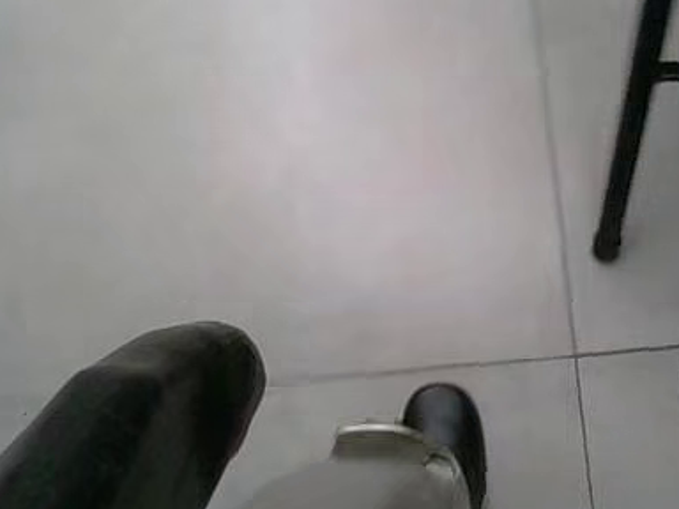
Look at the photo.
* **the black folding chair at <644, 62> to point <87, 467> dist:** 0.446 m
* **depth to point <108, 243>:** 0.700 m
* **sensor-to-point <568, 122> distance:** 0.607 m
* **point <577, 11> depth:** 0.616 m
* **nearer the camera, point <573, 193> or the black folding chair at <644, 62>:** The black folding chair at <644, 62>
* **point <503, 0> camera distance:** 0.634 m
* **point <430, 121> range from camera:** 0.640 m
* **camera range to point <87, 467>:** 0.066 m
